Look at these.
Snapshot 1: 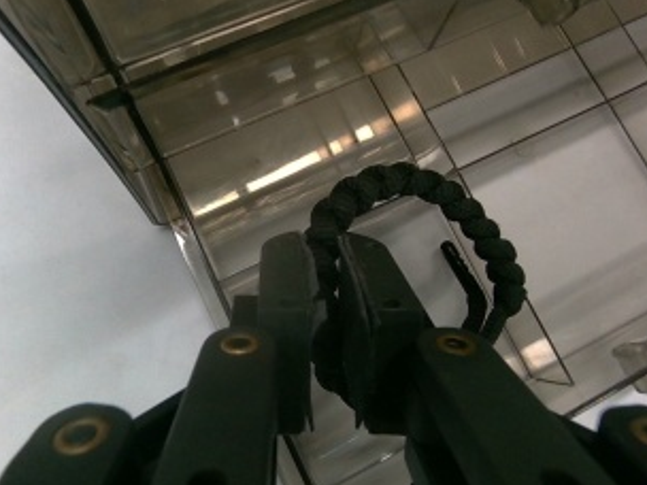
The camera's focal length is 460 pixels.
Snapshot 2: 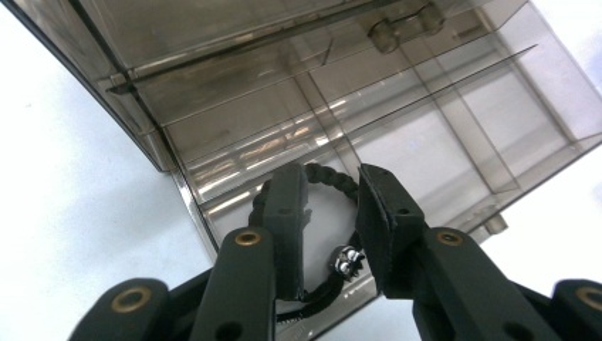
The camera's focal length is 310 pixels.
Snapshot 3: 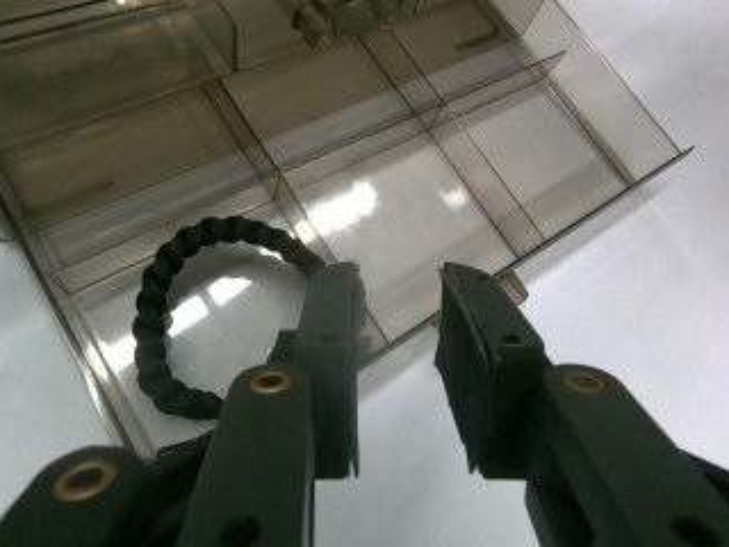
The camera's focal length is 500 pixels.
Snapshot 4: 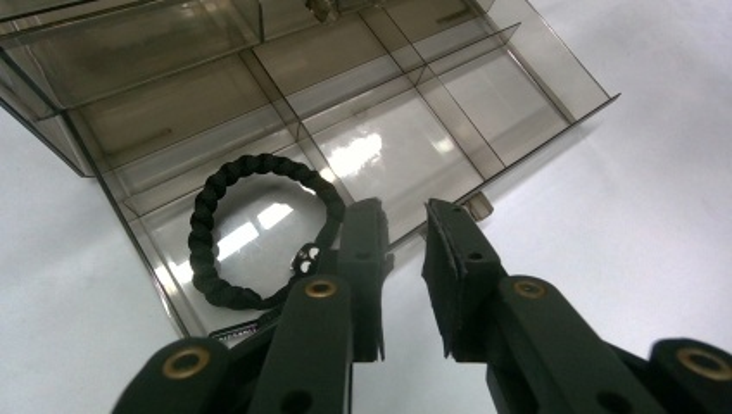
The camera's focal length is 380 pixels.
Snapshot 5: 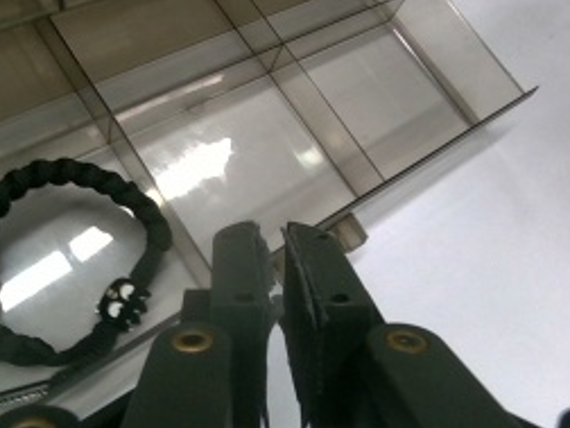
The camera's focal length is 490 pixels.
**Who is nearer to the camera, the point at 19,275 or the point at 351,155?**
The point at 19,275, it seems.

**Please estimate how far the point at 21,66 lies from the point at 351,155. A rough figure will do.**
Just about 13 centimetres.

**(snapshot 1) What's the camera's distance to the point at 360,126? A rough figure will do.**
Roughly 15 centimetres.

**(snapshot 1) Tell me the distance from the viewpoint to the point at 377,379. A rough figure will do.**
8 centimetres from the camera.

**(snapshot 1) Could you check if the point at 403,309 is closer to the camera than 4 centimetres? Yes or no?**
No.

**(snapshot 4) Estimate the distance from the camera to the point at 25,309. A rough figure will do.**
Estimated at 13 centimetres.

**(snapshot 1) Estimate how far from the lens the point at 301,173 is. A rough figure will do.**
15 centimetres from the camera.

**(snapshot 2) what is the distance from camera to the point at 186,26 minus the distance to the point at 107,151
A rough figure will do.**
-7 centimetres, approximately.

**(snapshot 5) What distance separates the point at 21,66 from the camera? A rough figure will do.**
Its depth is about 17 centimetres.

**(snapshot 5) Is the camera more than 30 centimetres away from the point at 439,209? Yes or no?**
No.

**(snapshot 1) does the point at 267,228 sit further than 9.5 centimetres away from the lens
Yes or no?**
Yes.

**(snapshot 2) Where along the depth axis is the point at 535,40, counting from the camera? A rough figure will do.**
Around 22 centimetres.

